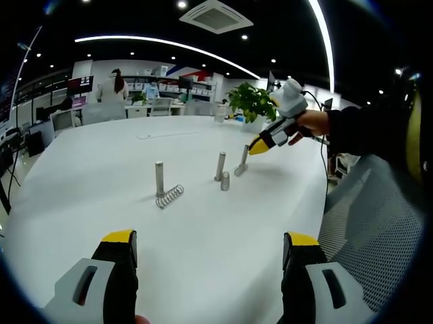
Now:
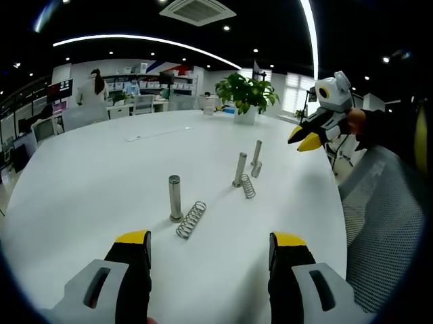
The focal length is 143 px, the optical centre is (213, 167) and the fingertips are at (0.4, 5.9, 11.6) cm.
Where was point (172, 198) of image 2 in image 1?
[157, 178]
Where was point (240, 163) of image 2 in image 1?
[220, 161]
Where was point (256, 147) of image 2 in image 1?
[244, 151]
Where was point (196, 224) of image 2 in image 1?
[173, 201]
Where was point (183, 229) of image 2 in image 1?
[161, 201]
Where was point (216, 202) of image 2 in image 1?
[195, 189]
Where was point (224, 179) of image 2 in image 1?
[209, 174]
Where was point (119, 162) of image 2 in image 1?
[129, 154]
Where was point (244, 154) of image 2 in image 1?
[223, 153]
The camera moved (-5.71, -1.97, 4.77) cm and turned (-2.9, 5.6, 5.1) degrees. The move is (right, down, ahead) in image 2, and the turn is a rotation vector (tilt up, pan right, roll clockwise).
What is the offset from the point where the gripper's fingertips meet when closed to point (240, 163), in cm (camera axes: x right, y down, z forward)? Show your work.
In image 1: (220, 161)
Lens distortion: small
With the camera's turn undone = (220, 161) rotated by (2.9, -5.6, -5.1) degrees = (205, 154)
Disparity in x = 205 − 240 = -35 px
Pixels from centre = 205 − 213 = -8 px
Depth = (focal length × move right − pixels from centre × move ahead) / disparity = (143 × (-5.71) − (-8) × 4.77) / (-35) = (-816.53 − (-38.16)) / (-35) = -778.37 / (-35) = 22.2 cm
Right of the camera = (x − centre x) × depth / focal length = (240 − 213) × 22.2 / 143 = 4.2 cm
Down from the camera = (y − centre y) × depth / focal length = (163 − 167) × 22.2 / 143 = -0.6 cm
From the fingertips = (right, down, depth) − fingertips = (4.2, -0.6, 22.2) − (0.4, 5.9, 11.6) = (3.8, -6.5, 10.6) cm
Is that point where the fingertips would close? no
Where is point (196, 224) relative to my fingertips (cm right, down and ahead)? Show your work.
In image 1: (173, 201)
Lens distortion: small
With the camera's turn undone = (173, 201) rotated by (2.9, -5.6, -5.1) degrees = (161, 198)
Disparity in x = 161 − 196 = -35 px
Pixels from centre = 161 − 213 = -52 px
Depth = (focal length × move right − pixels from centre × move ahead) / disparity = (143 × (-5.71) − (-52) × 4.77) / (-35) = (-816.53 − (-248.04)) / (-35) = -568.49 / (-35) = 16.2 cm
Right of the camera ≈ -2.0 cm
Down from the camera ≈ 6.9 cm
From the fingertips = (right, down, depth) − fingertips = (-2.0, 6.9, 16.2) − (0.4, 5.9, 11.6) = (-2.4, 1.0, 4.6) cm
Is that point where the fingertips would close? no
